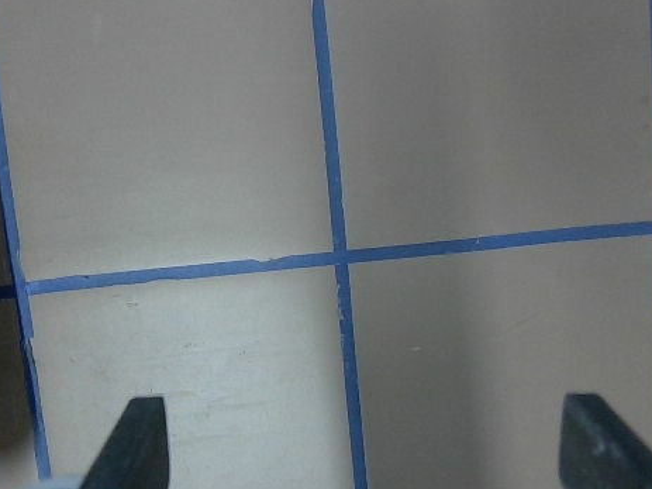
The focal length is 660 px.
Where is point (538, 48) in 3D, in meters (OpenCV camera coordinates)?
(0.151, -0.139, 0.473)

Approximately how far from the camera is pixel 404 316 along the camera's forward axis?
0.49 metres

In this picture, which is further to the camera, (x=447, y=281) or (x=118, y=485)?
(x=447, y=281)

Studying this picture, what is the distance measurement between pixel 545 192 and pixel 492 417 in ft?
0.56

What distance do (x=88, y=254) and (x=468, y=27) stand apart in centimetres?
31.8

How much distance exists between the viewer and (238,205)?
1.566ft

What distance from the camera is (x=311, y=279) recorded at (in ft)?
1.58

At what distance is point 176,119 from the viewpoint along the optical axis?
0.47 meters

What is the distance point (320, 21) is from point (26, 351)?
1.057 feet

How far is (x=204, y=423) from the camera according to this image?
491mm

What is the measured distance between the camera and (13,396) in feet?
1.59

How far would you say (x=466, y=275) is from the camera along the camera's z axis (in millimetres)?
485

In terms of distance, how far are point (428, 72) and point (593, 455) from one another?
383 millimetres

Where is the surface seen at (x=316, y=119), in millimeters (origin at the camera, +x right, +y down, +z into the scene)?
(-7, -90, 473)

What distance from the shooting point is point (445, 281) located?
0.48m

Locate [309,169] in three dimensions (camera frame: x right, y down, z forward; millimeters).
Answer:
(-12, -54, 476)

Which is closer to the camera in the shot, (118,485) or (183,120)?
(118,485)

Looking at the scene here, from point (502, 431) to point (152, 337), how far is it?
10.63 inches

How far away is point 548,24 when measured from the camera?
471 millimetres

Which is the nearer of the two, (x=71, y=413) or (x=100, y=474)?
(x=100, y=474)

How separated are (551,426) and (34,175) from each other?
0.42 m
